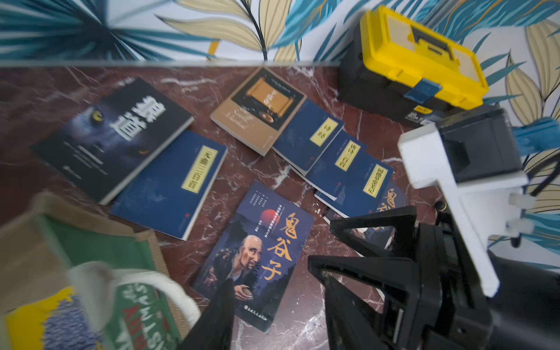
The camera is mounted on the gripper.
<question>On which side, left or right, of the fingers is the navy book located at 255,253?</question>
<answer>left</answer>
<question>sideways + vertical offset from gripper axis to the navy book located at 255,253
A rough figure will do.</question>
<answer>4 cm to the left and 20 cm down</answer>
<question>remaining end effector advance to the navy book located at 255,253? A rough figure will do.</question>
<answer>20 cm</answer>
